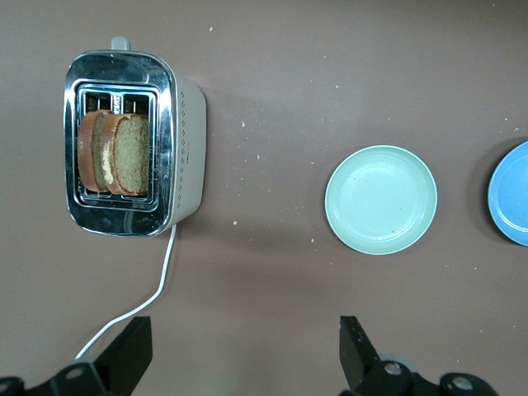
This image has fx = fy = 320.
Input: What left-right and up-down translation of the end effector aligns it with the slice at [125, 131], leaving depth alone? Round it. Answer in a sentence.
Output: In its own frame, the gripper should go toward the slice at [125, 131] by 7 inches to the left and 5 inches up.
Input: Robot self-check: advance 7 inches in gripper direction; still short of the slice at [125, 131]?
Output: yes
